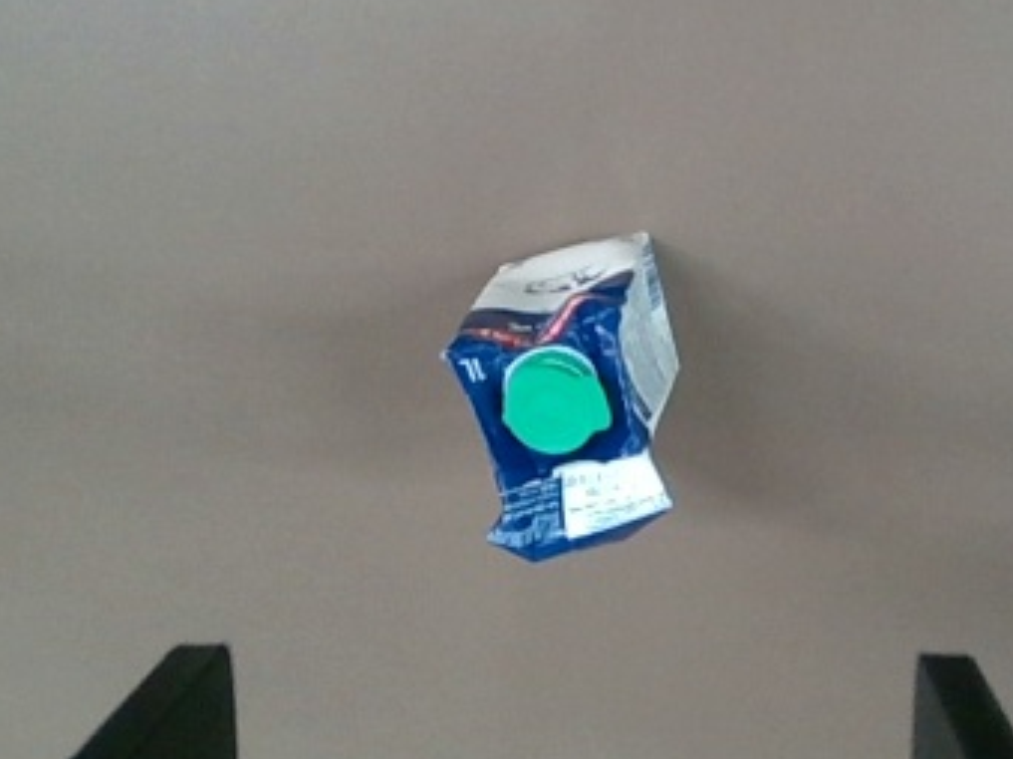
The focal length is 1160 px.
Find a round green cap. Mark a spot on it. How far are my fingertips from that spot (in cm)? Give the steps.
Where the fingertips would meet: at (585, 682), depth ~ 16.4 cm
Round green cap: at (551, 389), depth ~ 36.4 cm
Forward = object depth - fingertip depth = 36.4 - 16.4 = 20.0 cm
Right of the fingertips ~ -2.4 cm
Down from the fingertips ~ -1.9 cm
Straight-line distance = sqrt(forward**2 + right**2 + down**2) = sqrt(20.0**2 + (-2.4)**2 + (-1.9)**2) = 20.2 cm
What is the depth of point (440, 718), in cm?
59.4
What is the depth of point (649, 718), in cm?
58.9
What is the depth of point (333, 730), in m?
0.597
